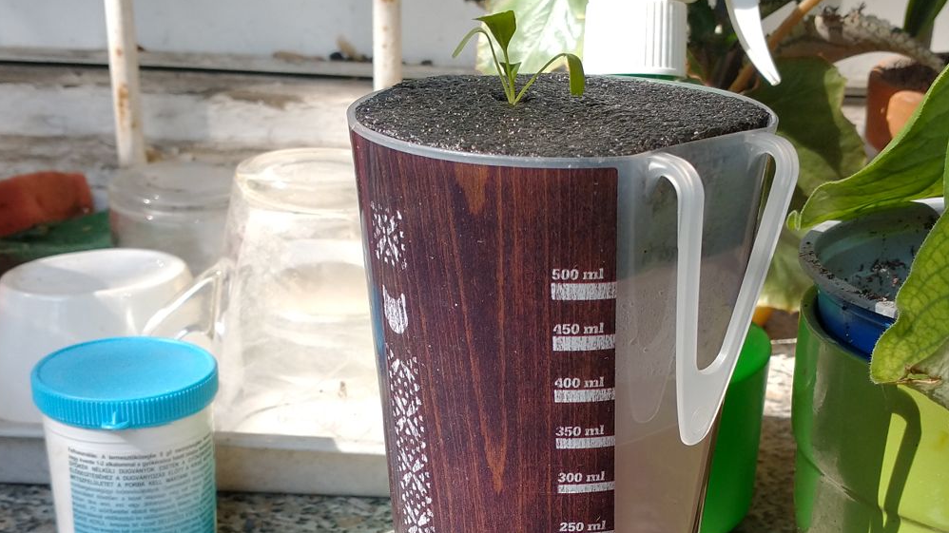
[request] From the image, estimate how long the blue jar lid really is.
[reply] 2.3in.
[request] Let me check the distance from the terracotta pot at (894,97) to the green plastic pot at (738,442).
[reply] 7.6in.
